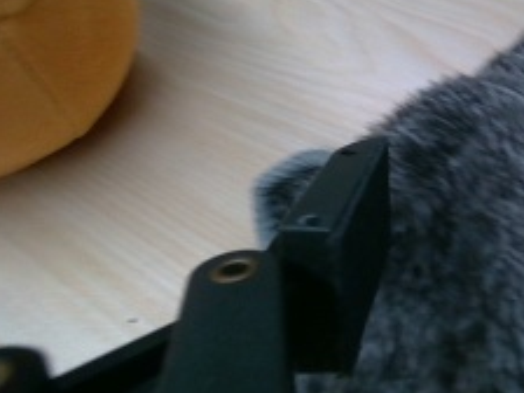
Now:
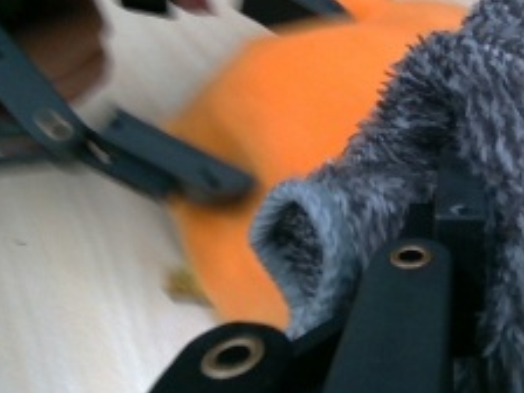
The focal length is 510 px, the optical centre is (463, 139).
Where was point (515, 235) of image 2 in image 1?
moved
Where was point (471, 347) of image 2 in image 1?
moved
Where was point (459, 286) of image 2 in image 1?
on the gripper
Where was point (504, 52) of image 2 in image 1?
moved
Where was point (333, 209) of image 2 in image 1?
out of view
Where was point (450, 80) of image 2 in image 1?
moved
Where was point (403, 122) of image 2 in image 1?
moved
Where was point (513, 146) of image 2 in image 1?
moved
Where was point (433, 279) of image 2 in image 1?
on the gripper
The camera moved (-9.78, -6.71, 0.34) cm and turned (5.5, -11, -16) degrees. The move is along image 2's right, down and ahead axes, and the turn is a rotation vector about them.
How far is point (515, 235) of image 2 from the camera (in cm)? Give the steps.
In image 1: it moved, so can't triangulate
Depth ≈ 7.4 cm
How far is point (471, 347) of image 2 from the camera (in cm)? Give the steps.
In image 1: it moved, so can't triangulate
Depth ≈ 7.3 cm
